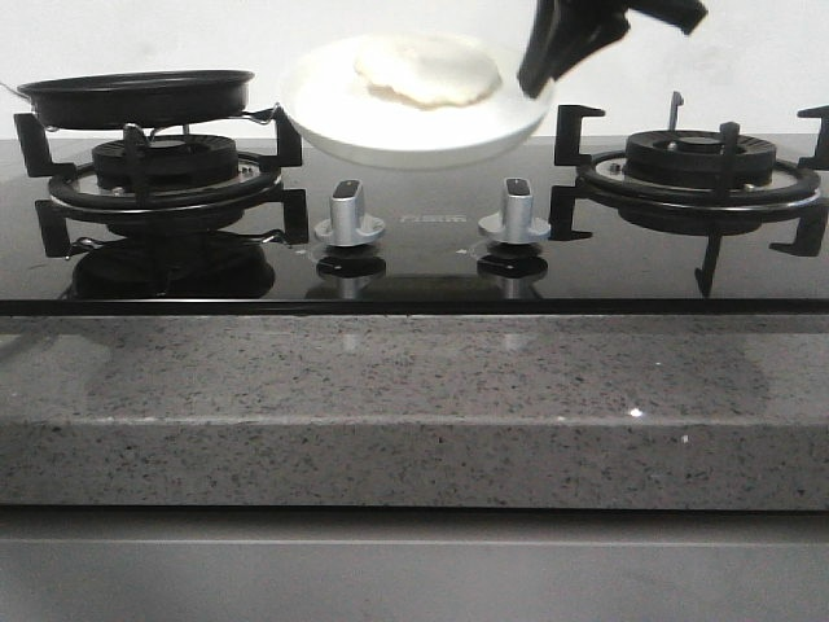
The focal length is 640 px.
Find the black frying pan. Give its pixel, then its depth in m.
(169, 99), 0.429 m
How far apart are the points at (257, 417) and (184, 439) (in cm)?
2.9
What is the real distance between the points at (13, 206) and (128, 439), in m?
0.750
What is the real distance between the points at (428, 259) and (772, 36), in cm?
48.1
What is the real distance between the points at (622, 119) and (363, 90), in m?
0.443
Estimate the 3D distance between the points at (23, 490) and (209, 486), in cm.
7.2
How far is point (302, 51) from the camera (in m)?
0.752
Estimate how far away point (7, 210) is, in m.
0.833
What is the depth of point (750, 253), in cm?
82.7
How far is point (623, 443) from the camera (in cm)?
23.3
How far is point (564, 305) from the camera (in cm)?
30.9
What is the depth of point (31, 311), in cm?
31.4
